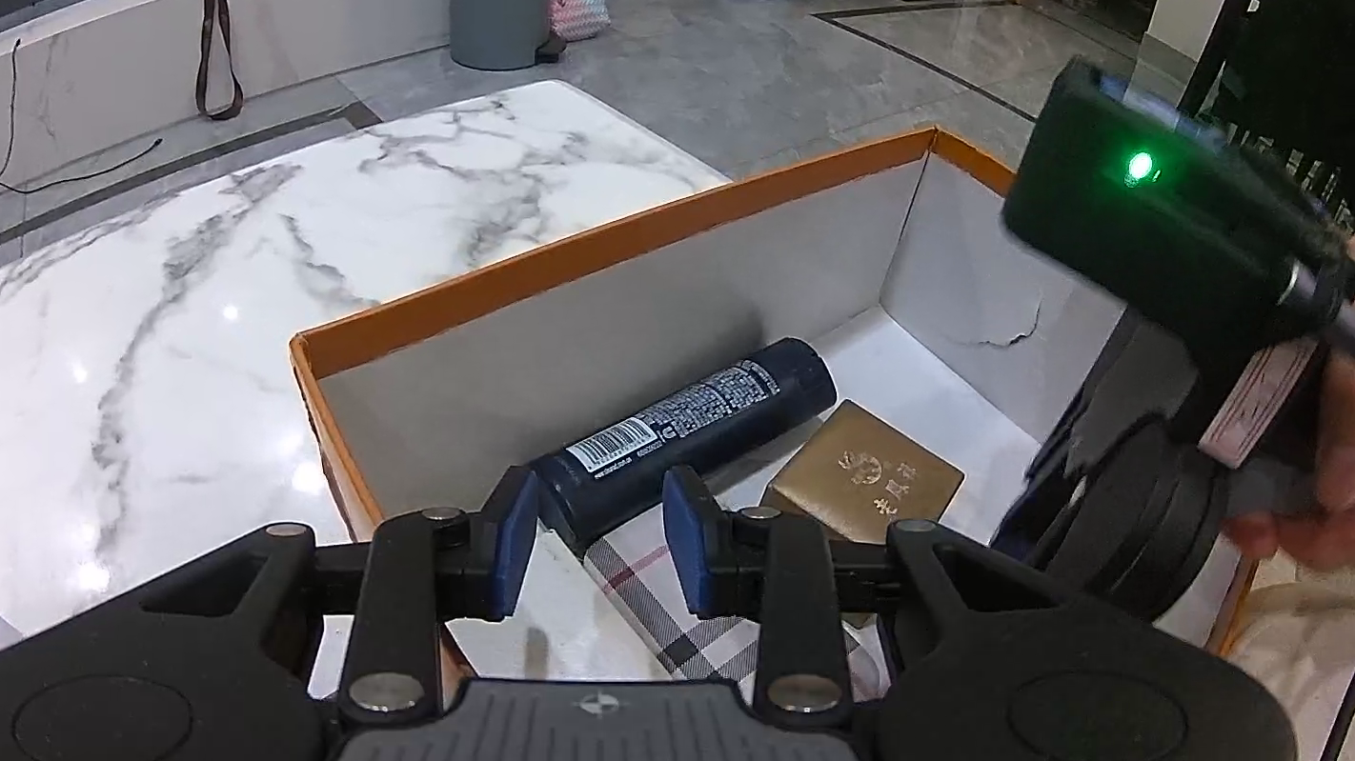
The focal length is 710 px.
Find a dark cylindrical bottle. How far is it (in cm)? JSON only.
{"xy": [602, 481], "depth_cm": 24.7}
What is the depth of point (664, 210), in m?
0.230
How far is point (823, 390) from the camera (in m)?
0.294
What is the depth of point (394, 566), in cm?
8.4
